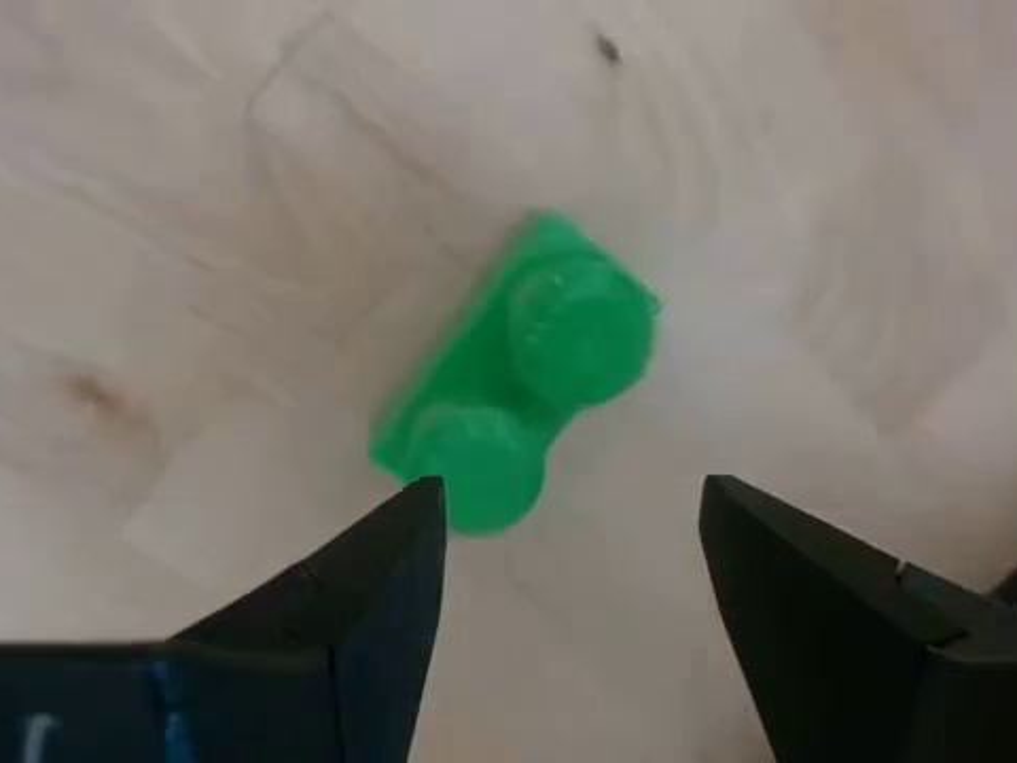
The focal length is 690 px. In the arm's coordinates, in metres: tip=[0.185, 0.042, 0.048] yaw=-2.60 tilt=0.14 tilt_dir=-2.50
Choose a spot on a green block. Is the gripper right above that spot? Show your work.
Green block: pixel (549, 340)
Where the gripper would land: (529, 407)
Gap right in the picture ≈ 0.001 m
Gap up in the picture ≈ 0.019 m
Picture right, in the arm's axes = (cos(yaw), sin(yaw)) = (cos(-2.60), sin(-2.60)) = (-0.857, -0.516)
Picture up, in the arm's axes = (-sin(yaw), cos(yaw)) = (0.516, -0.857)
Move = gap right × picture right + gap up × picture up = 0.001 × (-0.857, -0.516) + 0.019 × (0.516, -0.857) = (0.009, -0.017) m
Goal = tip + move = (0.185, 0.042) + (0.009, -0.017) = (0.194, 0.025) m
Length of the move = √(0.009² + (-0.017)²) = 0.019 m
Lined up (within 0.02 m)? 0.019 < 0.02, so yes
